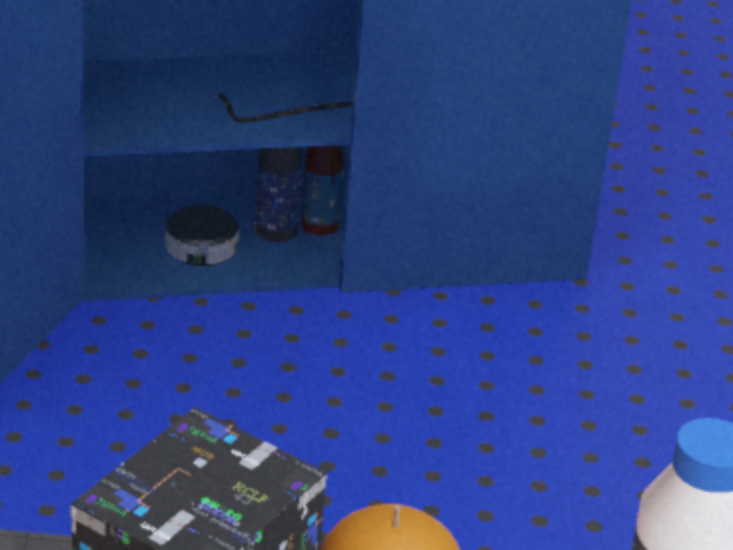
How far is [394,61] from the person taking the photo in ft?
7.224

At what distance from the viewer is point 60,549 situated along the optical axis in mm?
894

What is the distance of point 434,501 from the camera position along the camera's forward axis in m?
2.076

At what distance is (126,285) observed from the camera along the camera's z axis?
7.667 feet

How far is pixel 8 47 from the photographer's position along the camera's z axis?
199.0 centimetres

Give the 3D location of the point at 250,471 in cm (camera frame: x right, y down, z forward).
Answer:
(-4.3, 7.3, 76.4)

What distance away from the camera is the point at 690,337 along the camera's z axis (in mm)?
2344

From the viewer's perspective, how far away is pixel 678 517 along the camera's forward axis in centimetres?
80.6

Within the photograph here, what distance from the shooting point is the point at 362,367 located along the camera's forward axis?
2252 mm

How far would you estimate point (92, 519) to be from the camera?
73.9 centimetres
